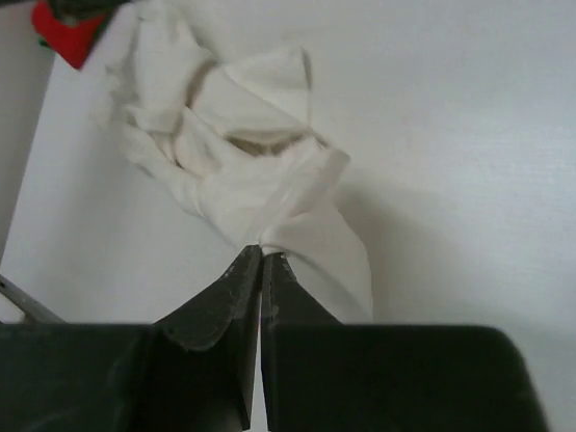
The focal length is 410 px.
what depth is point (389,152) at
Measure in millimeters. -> 310 mm
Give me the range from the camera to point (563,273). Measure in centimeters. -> 23.5 cm
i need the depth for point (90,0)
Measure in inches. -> 16.4 in
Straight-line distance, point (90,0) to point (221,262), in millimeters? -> 307 mm
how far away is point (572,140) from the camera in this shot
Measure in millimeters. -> 242 mm
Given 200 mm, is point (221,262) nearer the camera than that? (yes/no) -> No
